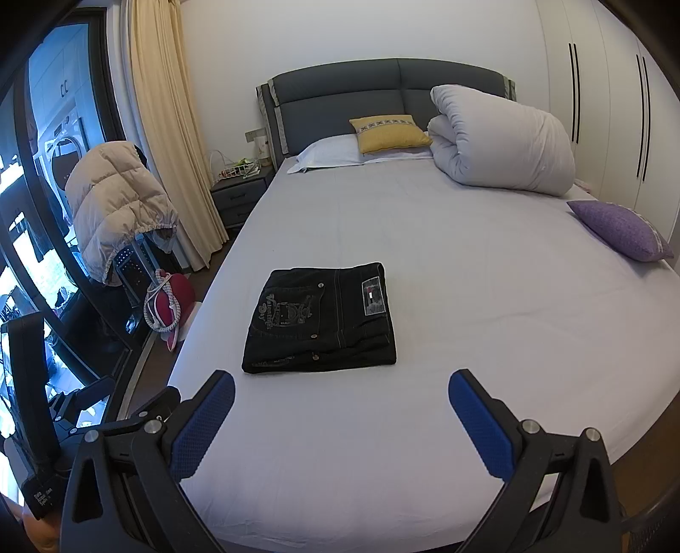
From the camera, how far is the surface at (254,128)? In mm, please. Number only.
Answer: 1635
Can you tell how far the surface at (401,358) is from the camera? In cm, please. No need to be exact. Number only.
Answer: 40
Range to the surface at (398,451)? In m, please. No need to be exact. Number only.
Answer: 0.29
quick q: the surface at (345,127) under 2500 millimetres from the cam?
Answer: yes
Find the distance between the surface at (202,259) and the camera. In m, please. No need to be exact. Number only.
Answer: 1.63
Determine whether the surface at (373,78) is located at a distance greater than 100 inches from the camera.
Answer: no
